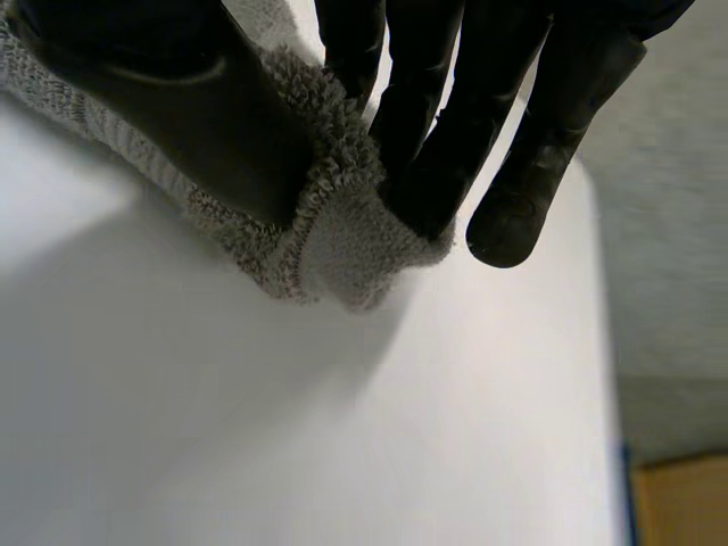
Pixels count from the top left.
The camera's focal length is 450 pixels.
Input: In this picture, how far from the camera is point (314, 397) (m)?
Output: Depth: 0.157 meters.
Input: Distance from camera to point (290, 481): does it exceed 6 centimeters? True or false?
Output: True.
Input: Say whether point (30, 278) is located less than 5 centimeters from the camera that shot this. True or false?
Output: False.
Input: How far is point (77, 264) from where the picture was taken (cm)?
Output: 12.4 centimeters or so.
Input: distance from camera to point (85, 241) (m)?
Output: The depth is 0.127 meters.
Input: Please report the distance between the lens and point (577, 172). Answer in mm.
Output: Depth: 565 millimeters.
